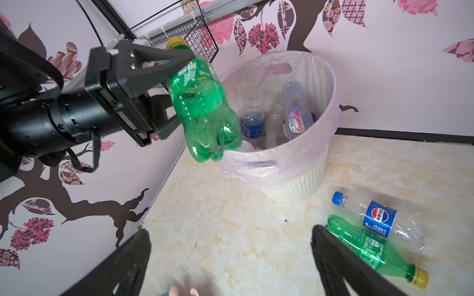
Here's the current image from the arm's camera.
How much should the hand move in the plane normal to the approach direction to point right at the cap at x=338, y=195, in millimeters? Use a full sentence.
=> The alignment correction needed for the cap at x=338, y=195 in gripper coordinates is 272 mm right and 212 mm down.
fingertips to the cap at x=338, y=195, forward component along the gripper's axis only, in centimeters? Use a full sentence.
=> The remaining forward travel before the fingers are even with the cap at x=338, y=195 is 24.6 cm.
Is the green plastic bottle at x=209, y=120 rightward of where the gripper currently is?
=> No.
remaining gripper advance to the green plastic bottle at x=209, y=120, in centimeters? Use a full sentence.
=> Looking down the gripper's axis, the fingertips are behind the green plastic bottle at x=209, y=120 by 10.5 cm.
